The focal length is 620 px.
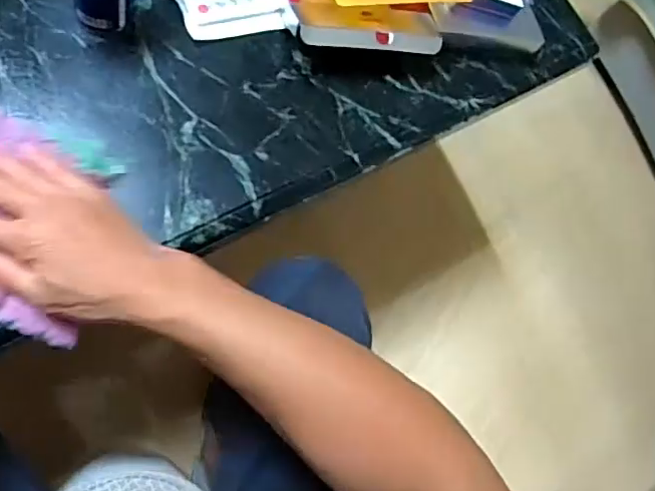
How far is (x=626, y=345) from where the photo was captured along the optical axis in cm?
138.4

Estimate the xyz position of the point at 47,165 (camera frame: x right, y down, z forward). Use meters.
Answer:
(-0.193, -0.059, 0.401)

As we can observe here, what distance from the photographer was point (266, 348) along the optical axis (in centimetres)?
36.4

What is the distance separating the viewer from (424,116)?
1.765 feet

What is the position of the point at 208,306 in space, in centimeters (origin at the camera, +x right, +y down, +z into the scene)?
(-7.3, 3.7, 37.1)

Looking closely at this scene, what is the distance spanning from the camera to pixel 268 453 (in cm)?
50.3

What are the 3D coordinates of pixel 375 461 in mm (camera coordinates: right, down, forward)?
(35, 122, 352)

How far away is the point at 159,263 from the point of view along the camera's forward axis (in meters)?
0.370

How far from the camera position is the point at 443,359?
112.2 cm

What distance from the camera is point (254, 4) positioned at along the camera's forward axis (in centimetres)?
49.9

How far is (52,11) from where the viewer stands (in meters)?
0.447

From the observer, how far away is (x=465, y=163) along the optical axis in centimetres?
118.2
